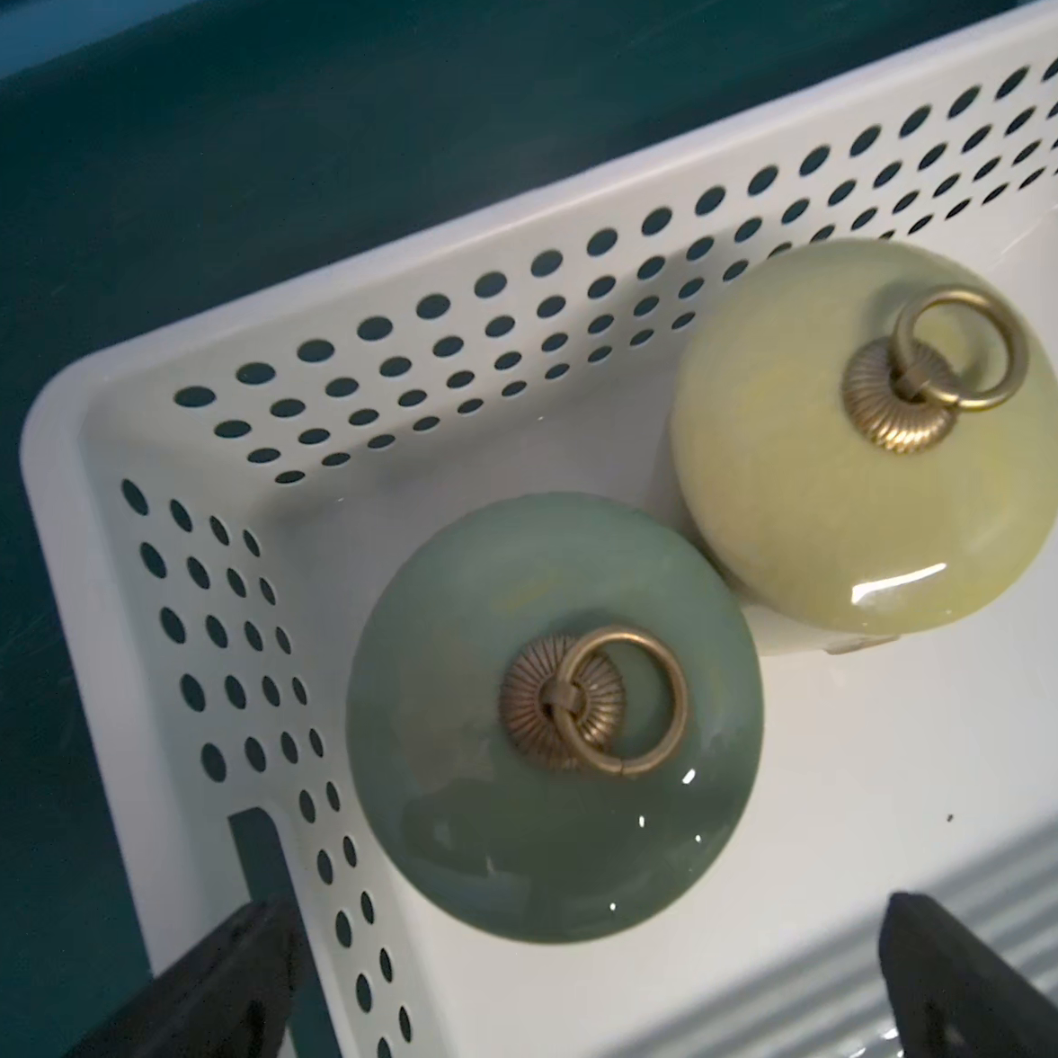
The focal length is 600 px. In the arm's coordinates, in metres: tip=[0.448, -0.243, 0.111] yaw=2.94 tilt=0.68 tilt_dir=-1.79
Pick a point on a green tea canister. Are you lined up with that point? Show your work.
Green tea canister: at (555, 724)
Going straight down, the gripper lands at: (594, 887)
Gap right in the picture ≈ -0.007 m
Gap up in the picture ≈ 0.026 m
Picture right, in the arm's axes = (cos(yaw), sin(yaw)) = (cos(2.94), sin(2.94)) = (-0.980, 0.200)
Picture up, in the arm's axes = (-sin(yaw), cos(yaw)) = (-0.200, -0.980)
Move = gap right · picture right + gap up · picture up = -0.007 · (-0.980, 0.200) + 0.026 · (-0.200, -0.980) = (0.002, -0.027) m
Target = tip + move = (0.448, -0.243) + (0.002, -0.027) = (0.450, -0.270) m
Length of the move = √(0.002² + (-0.027)²) = 0.027 m
Lined up (within 0.02 m)? 0.027 ≥ 0.02, so no
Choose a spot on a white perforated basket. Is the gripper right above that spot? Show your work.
White perforated basket: at (51, 426)
Going straight down, the gripper lands at: (594, 887)
Gap right in the picture ≈ -0.110 m
Gap up in the picture ≈ 0.082 m
Picture right, in the arm's axes = (cos(yaw), sin(yaw)) = (cos(2.94), sin(2.94)) = (-0.980, 0.200)
Picture up, in the arm's axes = (-sin(yaw), cos(yaw)) = (-0.200, -0.980)
Move = gap right · picture right + gap up · picture up = -0.110 · (-0.980, 0.200) + 0.082 · (-0.200, -0.980) = (0.091, -0.102) m
Target = tip + move = (0.448, -0.243) + (0.091, -0.102) = (0.539, -0.345) m
Length of the move = √(0.091² + (-0.102)²) = 0.137 m
Lined up (within 0.02 m)? 0.137 ≥ 0.02, so no
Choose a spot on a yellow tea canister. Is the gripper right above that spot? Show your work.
Yellow tea canister: at (865, 439)
Going straight down, the gripper lands at: (594, 887)
Gap right in the picture ≈ 0.049 m
Gap up in the picture ≈ 0.074 m
Picture right, in the arm's axes = (cos(yaw), sin(yaw)) = (cos(2.94), sin(2.94)) = (-0.980, 0.200)
Picture up, in the arm's axes = (-sin(yaw), cos(yaw)) = (-0.200, -0.980)
Move = gap right · picture right + gap up · picture up = 0.049 · (-0.980, 0.200) + 0.074 · (-0.200, -0.980) = (-0.063, -0.063) m
Target = tip + move = (0.448, -0.243) + (-0.063, -0.063) = (0.385, -0.306) m
Length of the move = √((-0.063)² + (-0.063)²) = 0.089 m
Lined up (within 0.02 m)? 0.089 ≥ 0.02, so no
